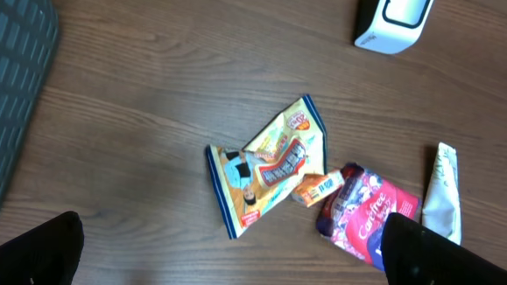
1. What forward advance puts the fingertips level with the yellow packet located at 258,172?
Roughly 27.8 cm.
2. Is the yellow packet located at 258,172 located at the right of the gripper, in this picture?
Yes.
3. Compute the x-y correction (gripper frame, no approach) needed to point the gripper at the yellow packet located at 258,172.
Right by 4.5 cm / down by 17.1 cm.
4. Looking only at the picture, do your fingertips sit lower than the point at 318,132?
Yes.
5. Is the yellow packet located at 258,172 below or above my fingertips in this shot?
Above.
